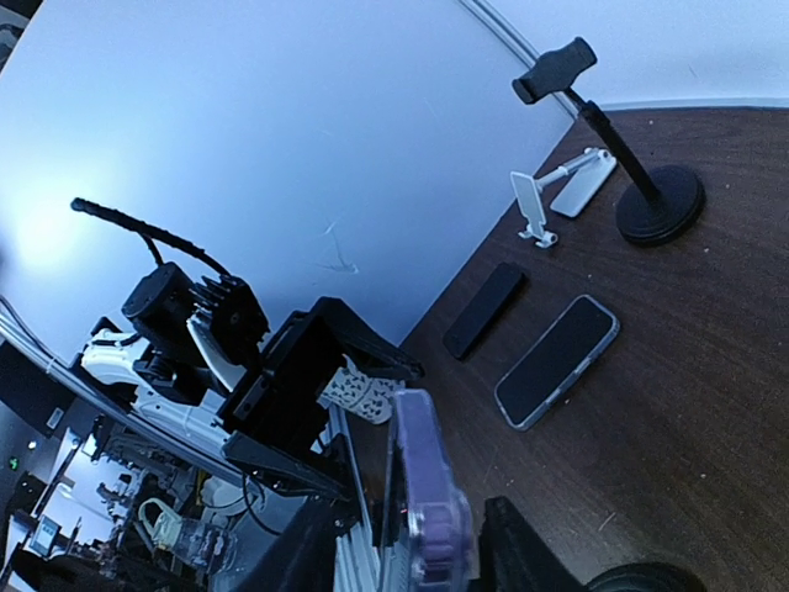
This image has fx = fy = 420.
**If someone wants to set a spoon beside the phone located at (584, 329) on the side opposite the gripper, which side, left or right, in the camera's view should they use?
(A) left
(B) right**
(B) right

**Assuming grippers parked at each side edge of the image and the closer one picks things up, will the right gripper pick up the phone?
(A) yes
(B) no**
(A) yes

